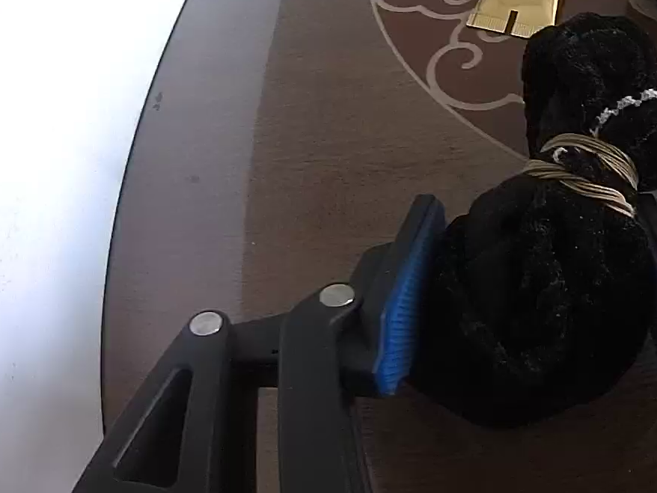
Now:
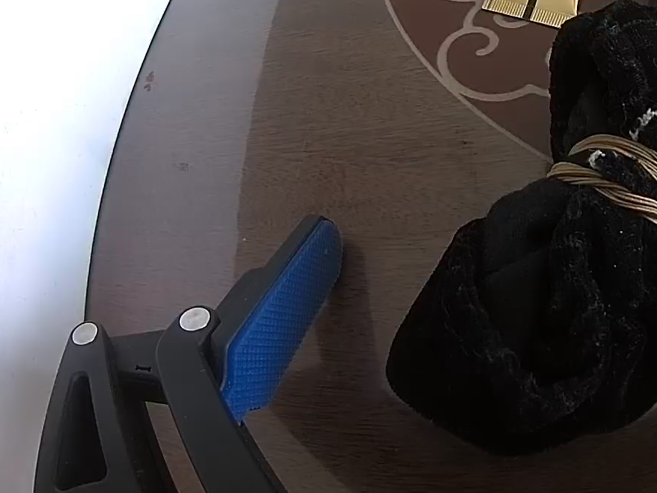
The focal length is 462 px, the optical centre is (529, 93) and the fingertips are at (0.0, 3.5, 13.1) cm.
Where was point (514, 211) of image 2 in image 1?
[490, 205]
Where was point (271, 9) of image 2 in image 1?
[270, 30]
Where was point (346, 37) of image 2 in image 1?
[341, 56]
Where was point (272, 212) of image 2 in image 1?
[278, 217]
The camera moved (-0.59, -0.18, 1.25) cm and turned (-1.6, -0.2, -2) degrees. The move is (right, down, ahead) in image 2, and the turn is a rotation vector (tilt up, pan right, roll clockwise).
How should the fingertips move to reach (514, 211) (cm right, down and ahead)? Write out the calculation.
Match in image 1: (490, 205)
Lens distortion: small
Without the rotation = (490, 205) rotated by (1.6, 0.2, 2) degrees = (488, 190)
Parallax in x = 488 − 514 = -26 px
Pixels from centre = 488 − 529 = -41 px
Depth = (focal length × move right − pixels from centre × move ahead) / parallax = (462 × (-0.59) − (-41) × 1.25) / (-26) = (-272.58 − (-51.25)) / (-26) = -221.33 / (-26) = 8.5 cm
Right of the camera = (x − centre x) × depth / focal length = (514 − 529) × 8.5 / 462 = -0.3 cm
Down from the camera = (y − centre y) × depth / focal length = (211 − 93) × 8.5 / 462 = 2.2 cm
From the fingertips = (right, down, depth) − fingertips = (-0.3, 2.2, 8.5) − (0.0, 3.5, 13.1) = (-0.3, -1.3, -4.6) cm
Between the fingers? no
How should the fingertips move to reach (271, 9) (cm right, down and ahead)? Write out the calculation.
Match in image 1: (270, 30)
Lens distortion: too large to triangulate
Estimated depth ≈ 17.2 cm
Right of the camera ≈ -10.9 cm
Down from the camera ≈ -3.6 cm
From the fingertips = (right, down, depth) − fingertips = (-10.9, -3.6, 17.2) − (0.0, 3.5, 13.1) = (-10.9, -7.1, 4.1) cm
Between the fingers? no
